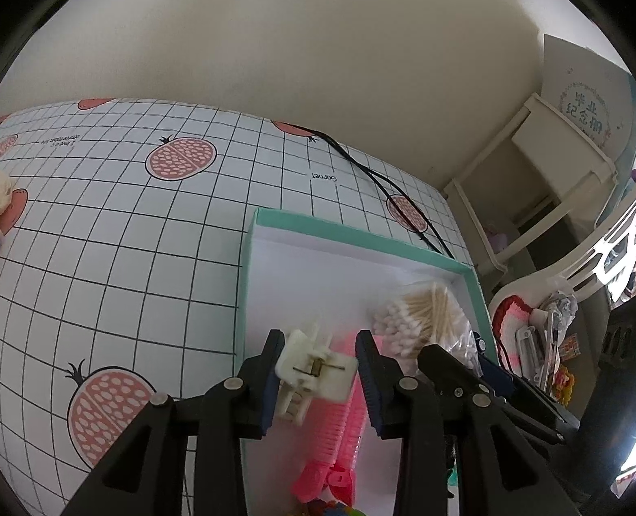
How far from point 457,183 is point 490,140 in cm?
12.0

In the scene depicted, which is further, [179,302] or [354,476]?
[179,302]

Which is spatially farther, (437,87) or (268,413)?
(437,87)

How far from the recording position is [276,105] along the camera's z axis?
335 millimetres

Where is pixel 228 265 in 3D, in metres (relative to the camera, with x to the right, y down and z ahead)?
(-0.059, 0.004, 0.157)

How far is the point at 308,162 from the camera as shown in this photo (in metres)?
0.257

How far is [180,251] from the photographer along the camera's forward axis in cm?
14.6

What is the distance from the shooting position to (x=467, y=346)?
0.149 m

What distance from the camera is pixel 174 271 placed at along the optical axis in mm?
138

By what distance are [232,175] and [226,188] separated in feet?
0.059

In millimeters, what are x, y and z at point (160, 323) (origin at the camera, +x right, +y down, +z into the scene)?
(-90, 36, 118)

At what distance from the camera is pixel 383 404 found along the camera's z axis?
0.065 meters

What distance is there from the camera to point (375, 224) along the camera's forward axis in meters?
0.246

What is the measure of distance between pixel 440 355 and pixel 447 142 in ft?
1.378

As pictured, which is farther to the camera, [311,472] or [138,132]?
[138,132]

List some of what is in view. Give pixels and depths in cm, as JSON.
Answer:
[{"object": "box", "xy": [474, 289], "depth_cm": 22.7}, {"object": "tilted white clip", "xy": [315, 366], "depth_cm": 9.8}]

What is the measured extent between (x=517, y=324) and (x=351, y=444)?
360mm

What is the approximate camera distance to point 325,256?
18.7 centimetres
